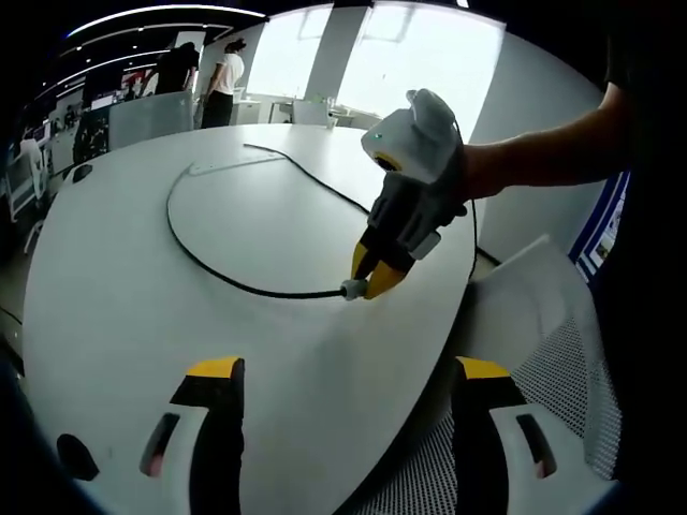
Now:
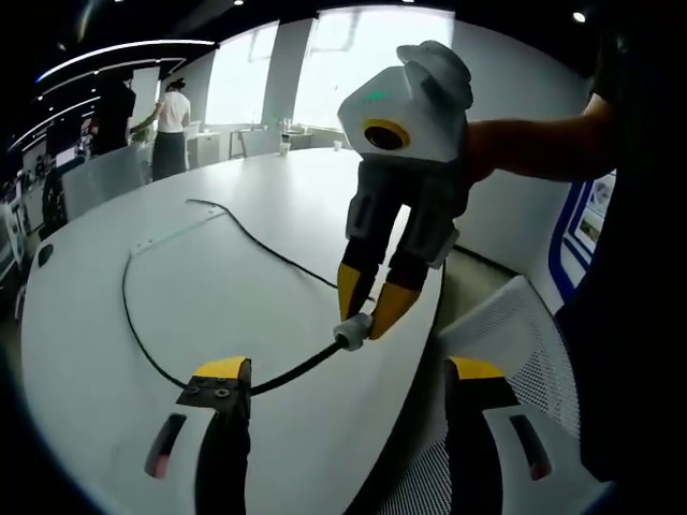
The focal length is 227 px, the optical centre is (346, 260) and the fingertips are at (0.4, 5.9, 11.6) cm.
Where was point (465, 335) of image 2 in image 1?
[502, 281]
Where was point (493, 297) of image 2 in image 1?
[526, 250]
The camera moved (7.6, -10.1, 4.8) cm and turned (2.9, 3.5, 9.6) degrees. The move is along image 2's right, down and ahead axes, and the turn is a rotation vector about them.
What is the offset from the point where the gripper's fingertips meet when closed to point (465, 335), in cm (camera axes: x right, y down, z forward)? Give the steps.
Same point in image 1: (502, 281)
Lens distortion: too large to triangulate
Estimated depth ≈ 28.6 cm
Right of the camera ≈ 17.3 cm
Down from the camera ≈ 11.0 cm
From the fingertips = (right, down, depth) − fingertips = (17.3, 11.0, 28.6) − (0.4, 5.9, 11.6) = (16.9, 5.1, 17.0) cm
Between the fingers? no
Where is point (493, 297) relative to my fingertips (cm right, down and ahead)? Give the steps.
Same point in image 1: (526, 250)
Lens distortion: too large to triangulate
Estimated depth ≈ 26.5 cm
Right of the camera ≈ 20.3 cm
Down from the camera ≈ 5.2 cm
From the fingertips = (right, down, depth) − fingertips = (20.3, 5.2, 26.5) − (0.4, 5.9, 11.6) = (19.9, -0.7, 14.9) cm
Between the fingers? no
